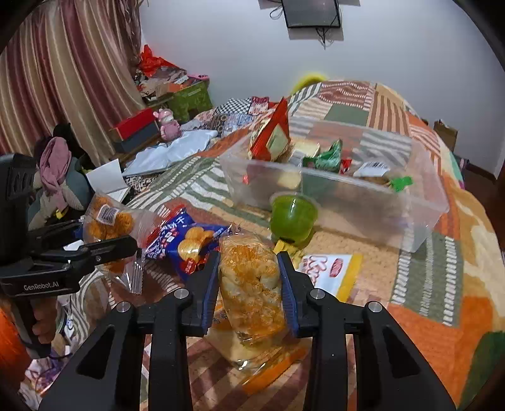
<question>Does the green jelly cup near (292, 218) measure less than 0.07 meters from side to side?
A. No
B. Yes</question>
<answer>B</answer>
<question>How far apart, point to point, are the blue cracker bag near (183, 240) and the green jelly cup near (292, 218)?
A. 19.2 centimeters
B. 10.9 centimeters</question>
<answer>B</answer>
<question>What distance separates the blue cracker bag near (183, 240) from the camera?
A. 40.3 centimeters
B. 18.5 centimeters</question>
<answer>B</answer>
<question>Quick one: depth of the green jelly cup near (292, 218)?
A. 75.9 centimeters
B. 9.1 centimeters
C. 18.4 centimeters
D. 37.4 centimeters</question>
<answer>C</answer>
